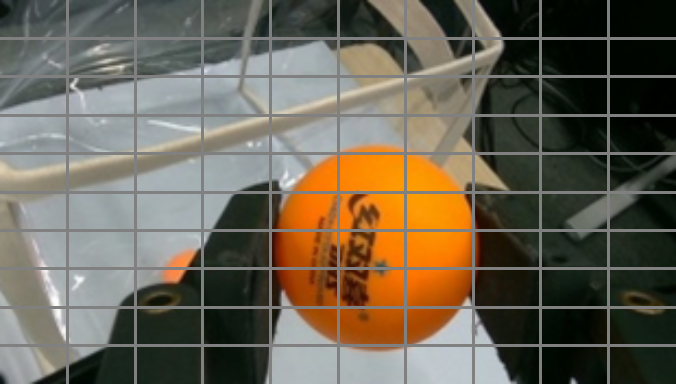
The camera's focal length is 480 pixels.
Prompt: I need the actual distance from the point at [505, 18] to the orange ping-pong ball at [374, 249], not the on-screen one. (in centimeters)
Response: As the crow flies, the point at [505, 18] to the orange ping-pong ball at [374, 249] is 182.7 cm.

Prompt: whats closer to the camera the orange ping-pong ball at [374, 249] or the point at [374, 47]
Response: Depth-wise, of the orange ping-pong ball at [374, 249] and the point at [374, 47], the nearer is the orange ping-pong ball at [374, 249].

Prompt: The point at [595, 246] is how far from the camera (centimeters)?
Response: The point at [595, 246] appears at a camera distance of 140.9 cm.

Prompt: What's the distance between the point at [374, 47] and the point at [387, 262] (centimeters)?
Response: The distance from the point at [374, 47] to the point at [387, 262] is 54.5 cm.

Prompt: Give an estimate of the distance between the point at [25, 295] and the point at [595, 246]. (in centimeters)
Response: The 3D distance between the point at [25, 295] and the point at [595, 246] comes to 152.9 cm.

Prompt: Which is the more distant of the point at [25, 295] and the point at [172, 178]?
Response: Of the point at [25, 295] and the point at [172, 178], the more remote from the camera is the point at [172, 178].

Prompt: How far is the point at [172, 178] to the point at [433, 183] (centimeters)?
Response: Between the point at [172, 178] and the point at [433, 183], the distance is 34.1 cm.

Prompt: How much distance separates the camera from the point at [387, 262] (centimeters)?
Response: The distance between the lens and the point at [387, 262] is 6.7 cm.

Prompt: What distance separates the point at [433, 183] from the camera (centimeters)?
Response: The point at [433, 183] is at a depth of 7.5 cm.

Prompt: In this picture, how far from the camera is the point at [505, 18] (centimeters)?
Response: The point at [505, 18] sits 168.2 cm from the camera.

